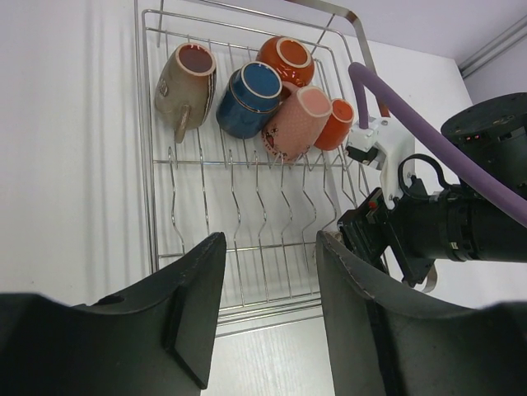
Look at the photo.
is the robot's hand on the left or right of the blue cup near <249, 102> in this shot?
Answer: right
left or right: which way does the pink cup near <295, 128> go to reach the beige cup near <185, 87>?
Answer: left
